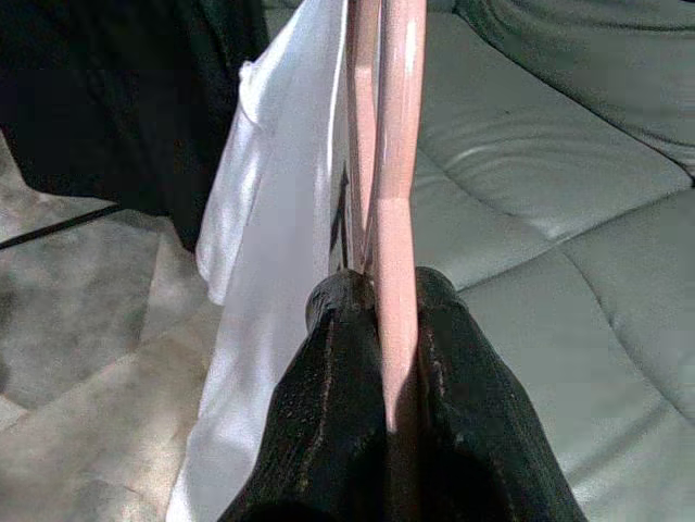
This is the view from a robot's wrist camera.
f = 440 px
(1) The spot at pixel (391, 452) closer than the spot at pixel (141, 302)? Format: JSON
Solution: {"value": true}
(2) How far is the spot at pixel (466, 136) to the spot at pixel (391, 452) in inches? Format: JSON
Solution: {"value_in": 24.4}
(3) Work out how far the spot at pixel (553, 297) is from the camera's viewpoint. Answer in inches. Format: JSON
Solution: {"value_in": 18.6}
